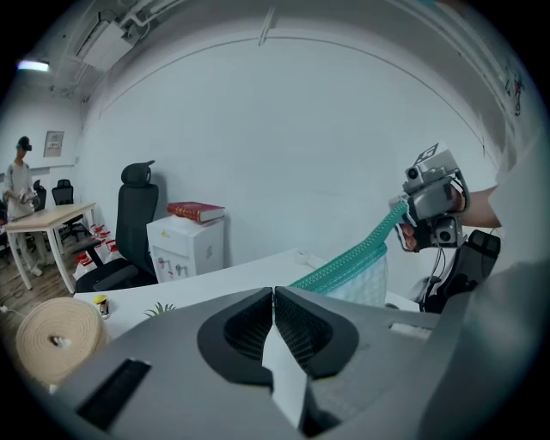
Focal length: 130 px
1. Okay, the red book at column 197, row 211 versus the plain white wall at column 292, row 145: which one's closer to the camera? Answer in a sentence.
The red book is nearer.
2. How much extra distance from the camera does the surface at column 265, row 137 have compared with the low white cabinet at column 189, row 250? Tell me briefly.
14.2 centimeters.
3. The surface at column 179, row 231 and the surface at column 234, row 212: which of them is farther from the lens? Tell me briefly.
Farther: the surface at column 234, row 212
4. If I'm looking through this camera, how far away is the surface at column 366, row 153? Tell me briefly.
57.7 centimeters.
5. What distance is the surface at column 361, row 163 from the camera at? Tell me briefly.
Depth: 59.5 centimeters.
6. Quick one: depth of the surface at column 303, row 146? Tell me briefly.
61.1 centimeters from the camera.
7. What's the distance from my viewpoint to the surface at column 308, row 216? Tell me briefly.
Depth: 69.5 centimeters.
